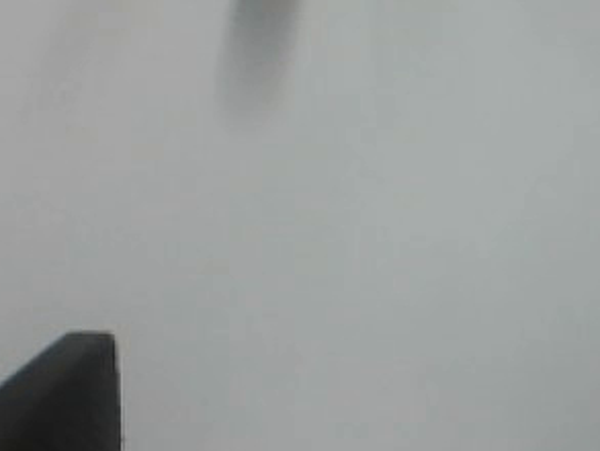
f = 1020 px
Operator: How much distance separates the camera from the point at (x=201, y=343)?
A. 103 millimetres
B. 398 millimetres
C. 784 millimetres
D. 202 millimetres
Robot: B
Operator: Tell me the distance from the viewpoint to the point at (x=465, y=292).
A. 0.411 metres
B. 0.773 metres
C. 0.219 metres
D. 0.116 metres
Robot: A
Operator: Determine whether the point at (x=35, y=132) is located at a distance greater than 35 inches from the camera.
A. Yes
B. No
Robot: B
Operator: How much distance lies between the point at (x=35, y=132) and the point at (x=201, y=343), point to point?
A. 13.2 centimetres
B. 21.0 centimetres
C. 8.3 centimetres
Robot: A
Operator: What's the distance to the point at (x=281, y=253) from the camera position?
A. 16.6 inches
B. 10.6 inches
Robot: A
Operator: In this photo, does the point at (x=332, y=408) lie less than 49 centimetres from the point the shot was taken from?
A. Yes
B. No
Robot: A
